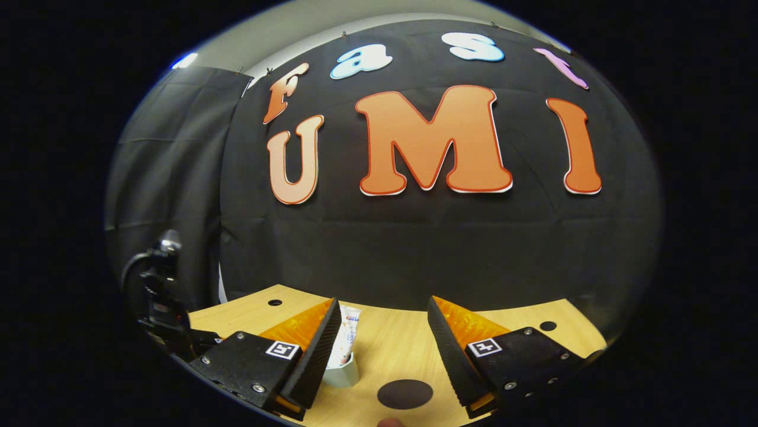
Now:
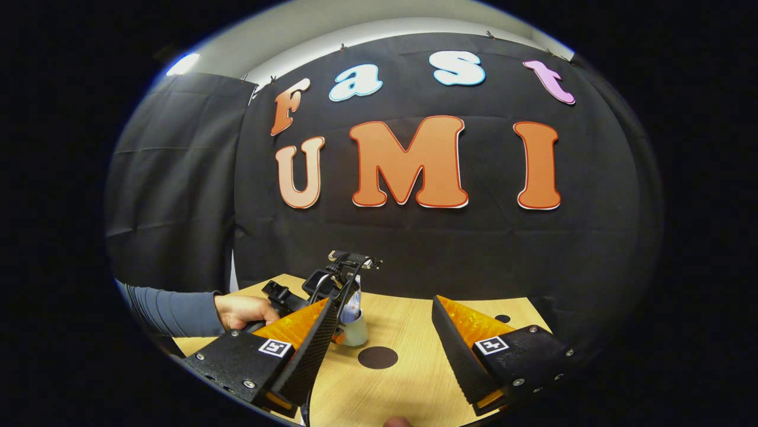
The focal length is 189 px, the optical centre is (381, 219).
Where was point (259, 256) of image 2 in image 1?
[249, 264]
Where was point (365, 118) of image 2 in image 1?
[374, 91]
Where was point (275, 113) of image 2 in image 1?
[268, 101]
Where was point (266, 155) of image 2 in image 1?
[256, 146]
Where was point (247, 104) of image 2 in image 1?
[241, 95]
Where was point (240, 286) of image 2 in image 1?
[229, 297]
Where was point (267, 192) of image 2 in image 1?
[257, 188]
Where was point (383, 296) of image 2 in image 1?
[401, 311]
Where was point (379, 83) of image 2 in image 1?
[388, 58]
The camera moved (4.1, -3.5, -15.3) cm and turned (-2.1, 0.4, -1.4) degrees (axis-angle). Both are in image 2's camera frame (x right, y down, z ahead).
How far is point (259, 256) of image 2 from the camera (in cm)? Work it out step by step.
Match in image 1: (249, 264)
Lens distortion: too large to triangulate
Depth ≈ 81.2 cm
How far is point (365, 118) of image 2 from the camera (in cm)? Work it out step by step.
Match in image 1: (374, 91)
Lens distortion: too large to triangulate
Depth ≈ 55.3 cm
